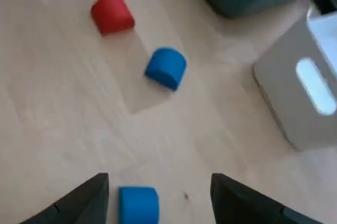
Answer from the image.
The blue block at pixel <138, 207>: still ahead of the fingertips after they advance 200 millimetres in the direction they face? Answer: no
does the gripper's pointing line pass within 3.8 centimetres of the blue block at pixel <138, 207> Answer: no
